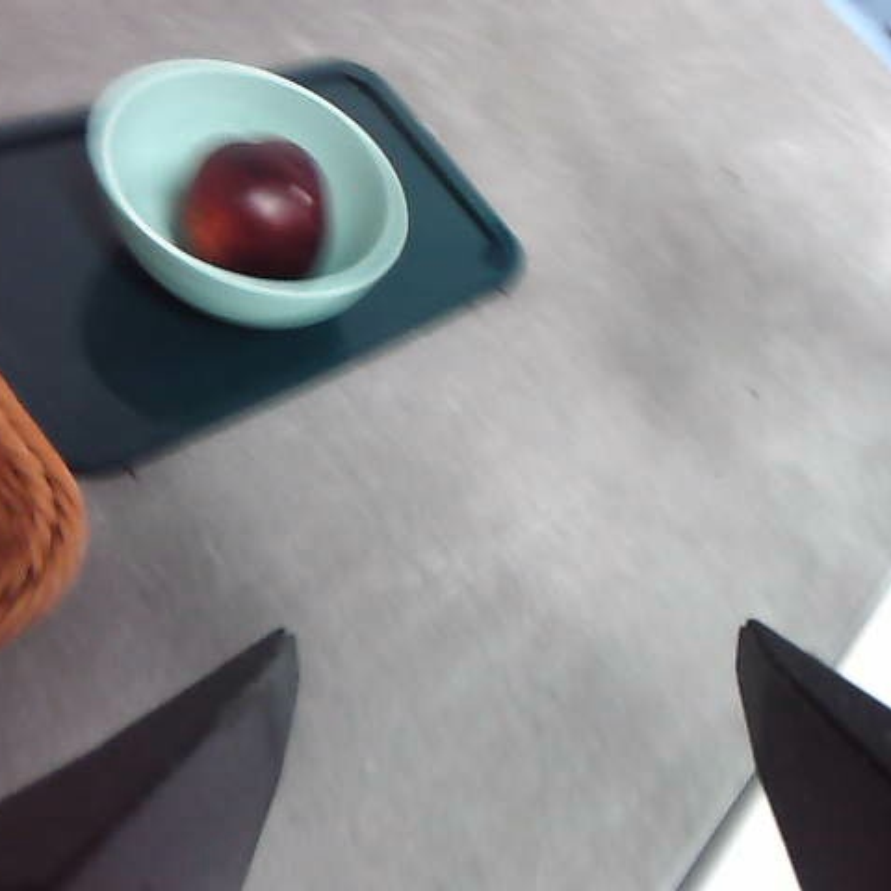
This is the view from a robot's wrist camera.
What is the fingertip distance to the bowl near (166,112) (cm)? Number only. 32.5
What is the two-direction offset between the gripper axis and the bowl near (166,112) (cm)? left by 15.0, up by 7.8
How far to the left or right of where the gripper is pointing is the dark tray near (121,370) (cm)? left by 16.2
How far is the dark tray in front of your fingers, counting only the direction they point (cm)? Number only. 22.5
